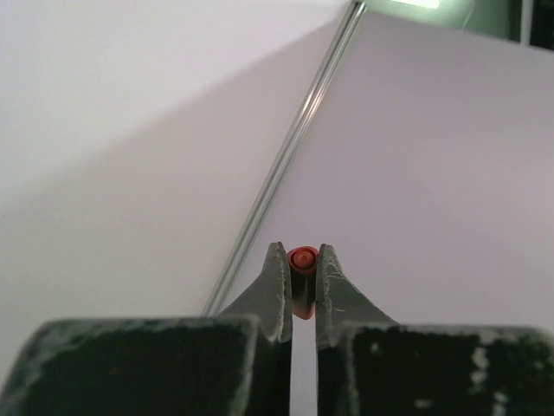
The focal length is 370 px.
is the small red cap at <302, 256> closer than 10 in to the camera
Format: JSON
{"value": true}
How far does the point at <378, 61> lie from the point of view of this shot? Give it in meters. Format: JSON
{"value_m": 0.877}
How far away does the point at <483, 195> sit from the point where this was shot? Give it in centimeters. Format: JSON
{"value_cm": 70.3}
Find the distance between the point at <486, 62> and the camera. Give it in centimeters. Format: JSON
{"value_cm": 75.2}
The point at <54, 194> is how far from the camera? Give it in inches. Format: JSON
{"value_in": 22.3}
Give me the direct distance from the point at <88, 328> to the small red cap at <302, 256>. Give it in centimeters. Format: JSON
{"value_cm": 9.6}
